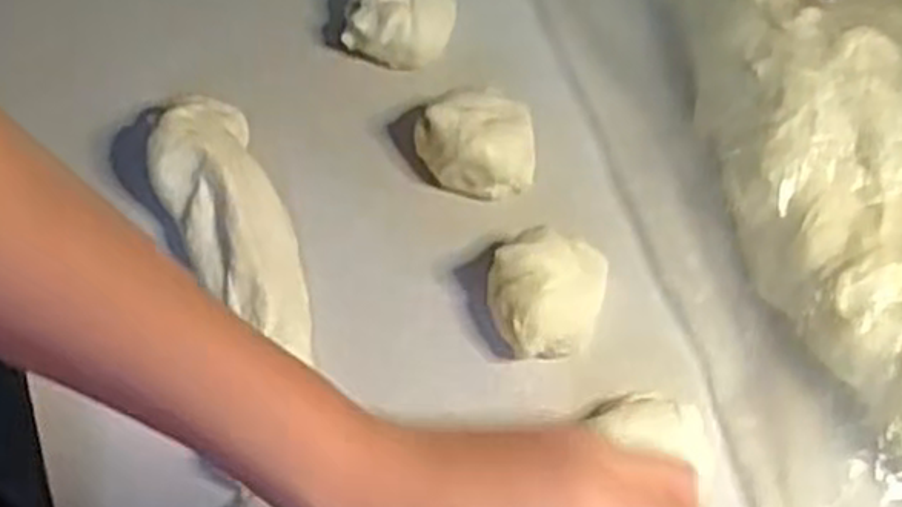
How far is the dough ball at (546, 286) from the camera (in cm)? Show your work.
Opposite edges: (546, 228), (546, 361)
True span ~ 6.6 cm
Span in pixels = 361 - 228 = 133 px
Focal length ~ 1090 px
Distance from the camera = focal length * true span / span in pixels = 1090 * 6.6 / 133 = 54.1 cm
